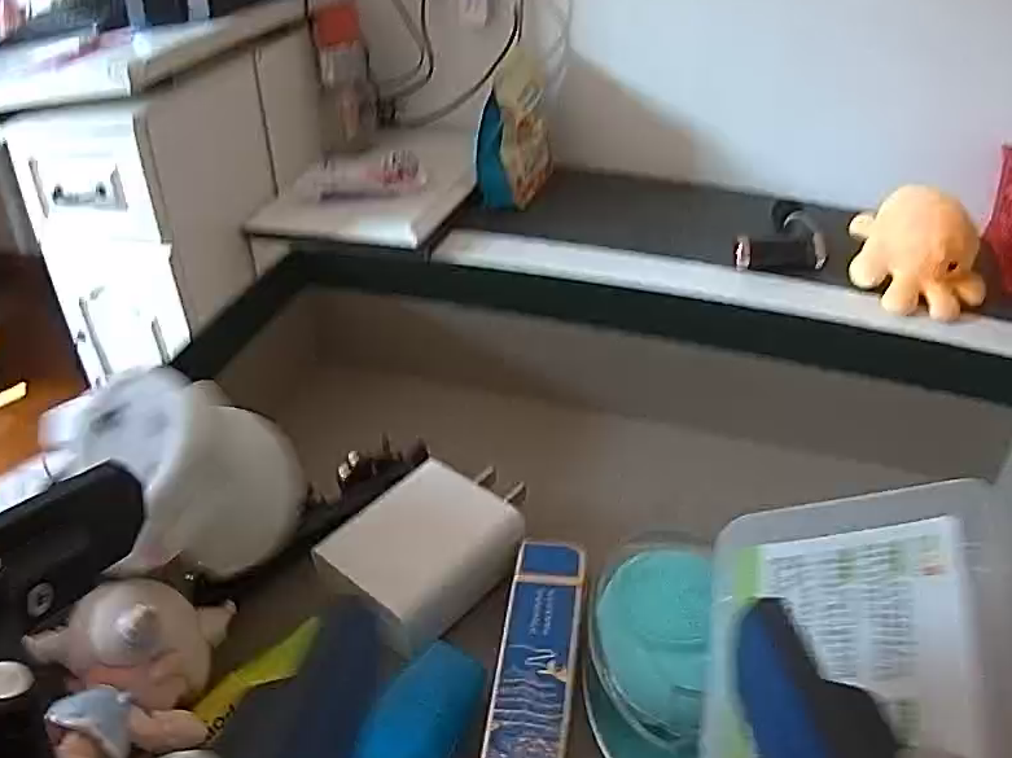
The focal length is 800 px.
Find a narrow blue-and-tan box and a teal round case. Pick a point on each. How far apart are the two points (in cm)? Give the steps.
Narrow blue-and-tan box: at (535, 670), depth ≈ 19.1 cm
Teal round case: at (652, 631), depth ≈ 18.5 cm
Difference in the image plane ≈ 3.0 cm
Depth difference = 19.1 - 18.5 = 0.6 cm
Straight-line distance = √(difference in the image plane² + depth difference²) = √(3.0² + 0.6²) = 3.1 cm
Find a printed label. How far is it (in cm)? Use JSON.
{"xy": [866, 605], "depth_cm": 13.4}
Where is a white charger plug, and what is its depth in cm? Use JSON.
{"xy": [425, 540], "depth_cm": 21.6}
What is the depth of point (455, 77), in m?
1.23
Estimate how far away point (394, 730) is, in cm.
17.7
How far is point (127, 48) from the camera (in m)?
0.90
